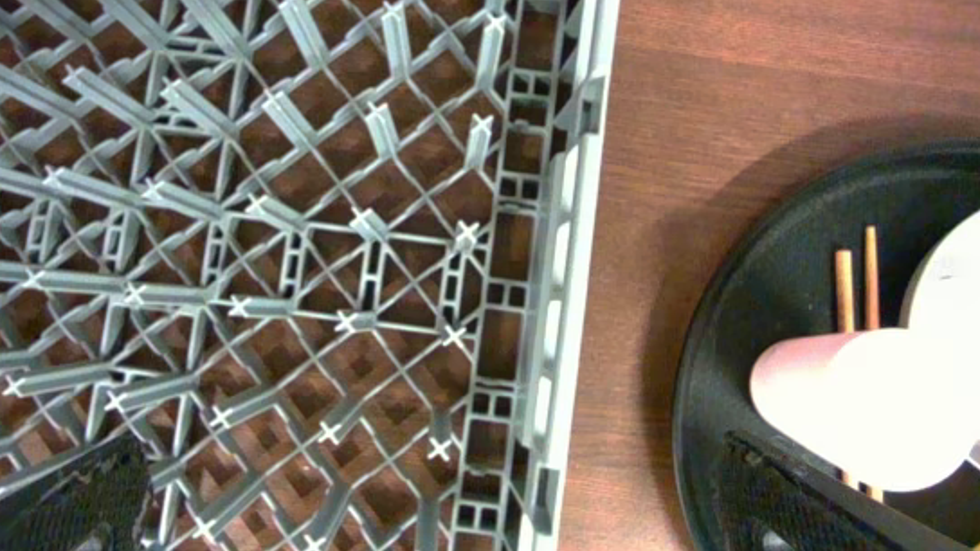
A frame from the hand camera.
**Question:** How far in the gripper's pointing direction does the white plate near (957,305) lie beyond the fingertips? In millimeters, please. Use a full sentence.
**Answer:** The forward offset of the white plate near (957,305) from the gripper's fingertips along the tool axis is 246 millimeters.

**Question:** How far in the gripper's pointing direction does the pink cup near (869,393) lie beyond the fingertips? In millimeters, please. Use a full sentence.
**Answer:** The forward offset of the pink cup near (869,393) from the gripper's fingertips along the tool axis is 153 millimeters.

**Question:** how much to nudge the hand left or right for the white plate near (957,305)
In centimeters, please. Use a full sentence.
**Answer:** Lining my fingers up with the white plate near (957,305) takes a sideways move of 32.9 centimeters to the right.

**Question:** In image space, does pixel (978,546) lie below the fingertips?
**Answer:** Yes.

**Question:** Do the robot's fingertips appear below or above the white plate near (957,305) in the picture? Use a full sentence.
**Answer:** In the picture, the robot's fingertips are below the white plate near (957,305).

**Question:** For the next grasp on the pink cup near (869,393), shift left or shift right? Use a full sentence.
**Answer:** The pink cup near (869,393) lies to the gripper's right.

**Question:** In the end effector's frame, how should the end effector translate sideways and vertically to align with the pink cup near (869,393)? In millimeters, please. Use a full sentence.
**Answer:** To center the pink cup near (869,393) on the tool axis, the gripper moves 210 millimeters to the right and 109 millimeters down.

